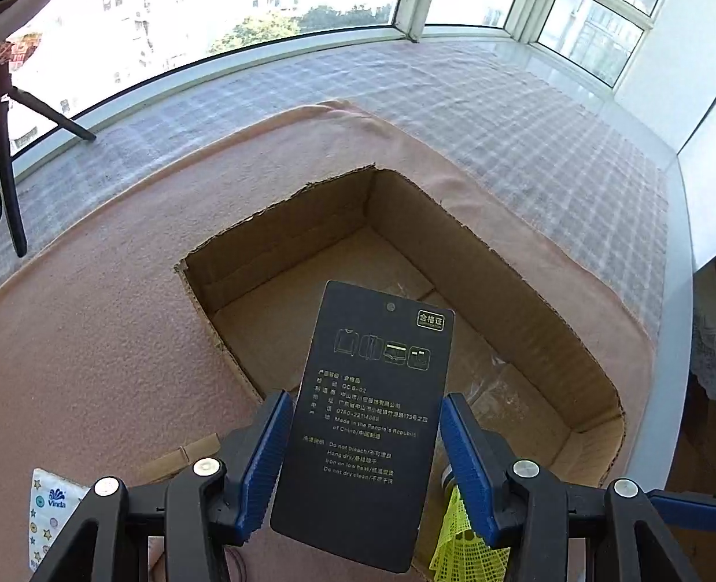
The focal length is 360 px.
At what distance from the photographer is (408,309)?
130 mm

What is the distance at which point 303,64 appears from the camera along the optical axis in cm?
51.1

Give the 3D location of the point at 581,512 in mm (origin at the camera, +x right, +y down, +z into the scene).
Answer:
(50, 50, 57)

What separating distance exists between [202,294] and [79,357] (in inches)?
4.61

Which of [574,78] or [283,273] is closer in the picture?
[283,273]

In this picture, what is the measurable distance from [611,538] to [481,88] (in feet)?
2.339

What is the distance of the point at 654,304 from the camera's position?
1.109 ft

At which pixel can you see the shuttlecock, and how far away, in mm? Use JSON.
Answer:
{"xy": [465, 546], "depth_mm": 135}

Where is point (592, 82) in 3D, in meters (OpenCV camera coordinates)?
(0.874, -0.801, 0.957)

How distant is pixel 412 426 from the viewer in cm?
11.2

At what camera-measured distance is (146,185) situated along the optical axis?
30.2 centimetres

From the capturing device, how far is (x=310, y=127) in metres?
0.387

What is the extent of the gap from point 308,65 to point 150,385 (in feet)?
1.779

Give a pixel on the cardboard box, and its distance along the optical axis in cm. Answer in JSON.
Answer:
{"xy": [411, 211], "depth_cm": 26.2}

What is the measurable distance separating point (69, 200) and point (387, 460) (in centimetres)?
40.2

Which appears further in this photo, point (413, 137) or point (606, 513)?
point (413, 137)

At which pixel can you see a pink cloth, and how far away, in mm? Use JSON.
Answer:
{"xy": [74, 344], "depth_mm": 207}

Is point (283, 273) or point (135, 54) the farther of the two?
point (135, 54)

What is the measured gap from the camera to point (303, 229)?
253 mm

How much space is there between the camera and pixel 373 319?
5.02 inches
